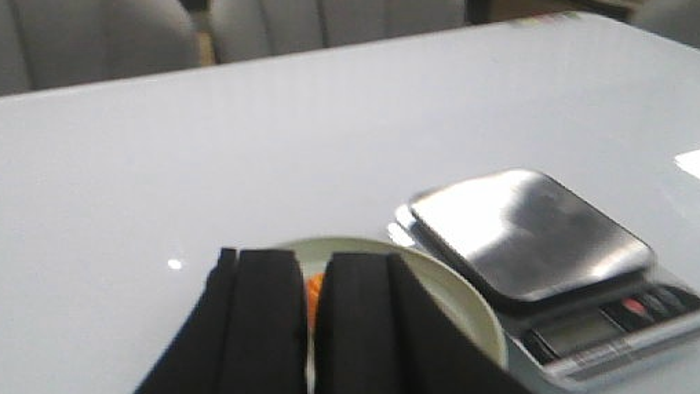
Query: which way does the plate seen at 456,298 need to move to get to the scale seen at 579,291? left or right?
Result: right
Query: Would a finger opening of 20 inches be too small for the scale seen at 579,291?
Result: no
